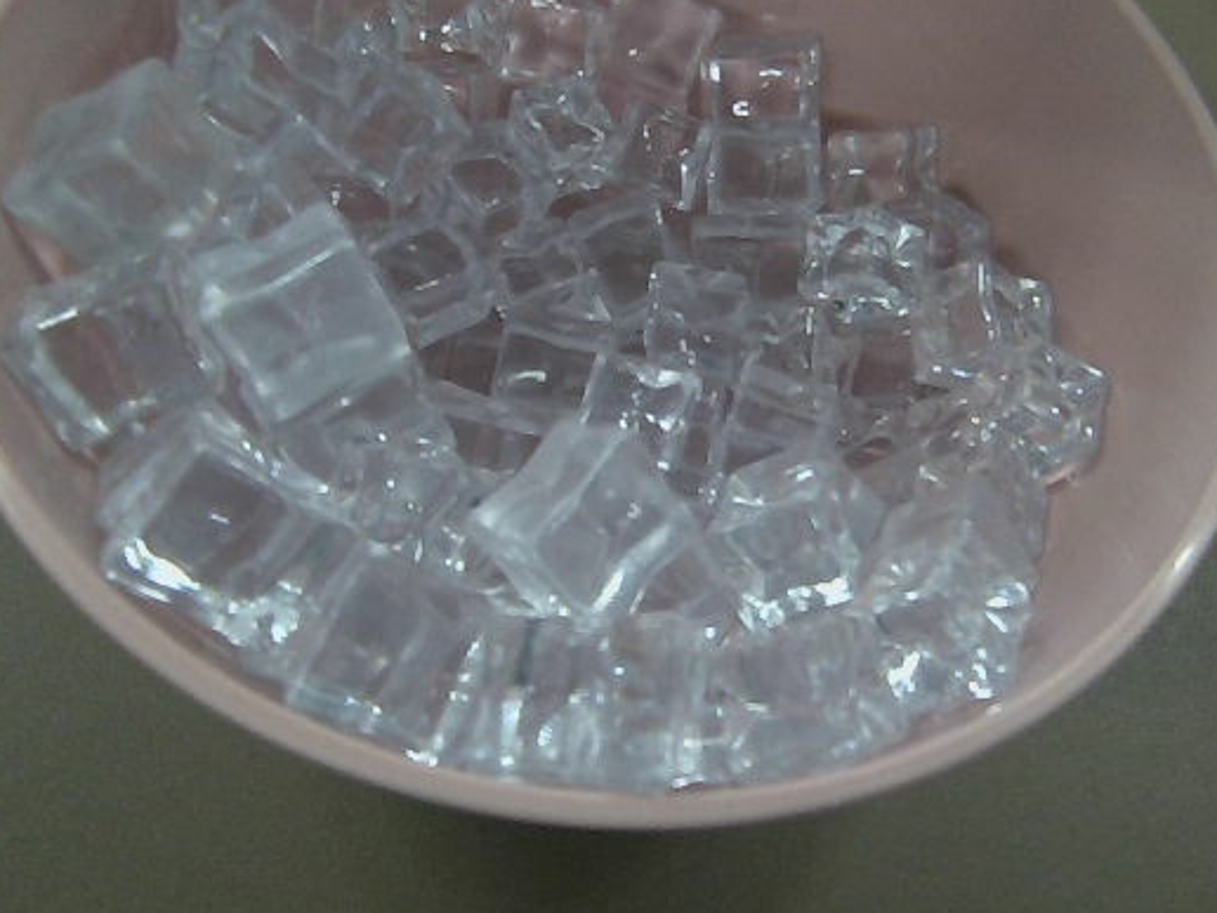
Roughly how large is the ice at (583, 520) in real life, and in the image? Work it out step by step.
True size ≈ 2.6 cm
Endpoints: (524, 464), (648, 581)
Apparent size = √((648 - 524)² + (581 - 464)²) = 170 px
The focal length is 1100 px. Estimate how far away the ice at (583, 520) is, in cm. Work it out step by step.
Depth = focal length · true size / apparent size = 1100 · 2.6 / 170 = 16.8 cm
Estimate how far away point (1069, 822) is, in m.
0.226
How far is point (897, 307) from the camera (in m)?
0.216
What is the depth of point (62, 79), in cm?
17.4
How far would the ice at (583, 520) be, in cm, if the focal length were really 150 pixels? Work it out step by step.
Depth = focal length · true size / apparent size = 150 · 2.6 / 170 = 2.3 cm
